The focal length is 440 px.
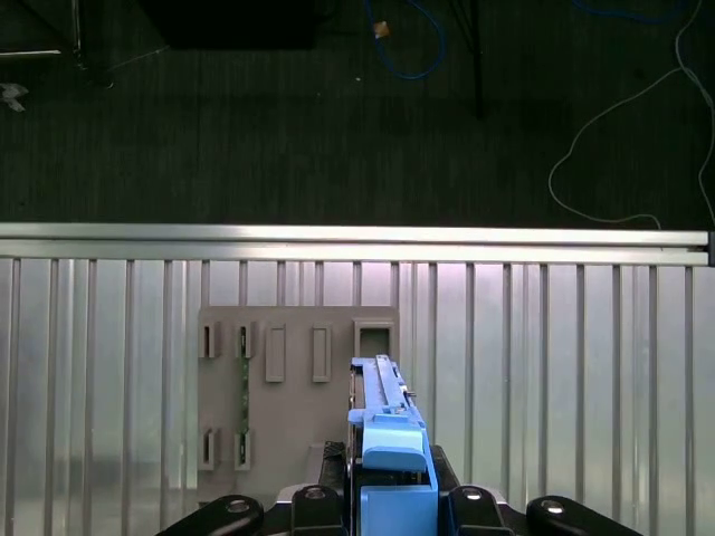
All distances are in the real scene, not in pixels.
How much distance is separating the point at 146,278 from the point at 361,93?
1.02 metres

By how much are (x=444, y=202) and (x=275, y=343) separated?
0.95m

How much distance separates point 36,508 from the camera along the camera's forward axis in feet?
1.49

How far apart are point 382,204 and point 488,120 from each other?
1.319 ft

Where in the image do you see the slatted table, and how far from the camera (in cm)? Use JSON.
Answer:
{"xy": [558, 381], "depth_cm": 46.6}

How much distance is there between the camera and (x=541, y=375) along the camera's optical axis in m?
0.47

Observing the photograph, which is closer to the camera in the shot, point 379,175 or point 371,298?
point 371,298

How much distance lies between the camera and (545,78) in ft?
4.26

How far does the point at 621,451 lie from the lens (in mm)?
467

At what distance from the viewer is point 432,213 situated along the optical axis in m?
1.29

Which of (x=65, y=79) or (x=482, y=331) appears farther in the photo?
(x=65, y=79)

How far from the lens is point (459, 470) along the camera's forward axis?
1.519 feet

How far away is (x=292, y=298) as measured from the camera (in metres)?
0.46

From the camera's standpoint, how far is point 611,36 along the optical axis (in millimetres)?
1309

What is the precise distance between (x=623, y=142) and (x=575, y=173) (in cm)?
17.6

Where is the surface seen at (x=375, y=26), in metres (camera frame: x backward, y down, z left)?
(-1.295, -0.731, -0.055)

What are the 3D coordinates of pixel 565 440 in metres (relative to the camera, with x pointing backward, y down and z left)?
(-0.466, 0.177, -0.221)

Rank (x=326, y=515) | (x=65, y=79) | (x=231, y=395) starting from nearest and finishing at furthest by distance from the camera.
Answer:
1. (x=326, y=515)
2. (x=231, y=395)
3. (x=65, y=79)
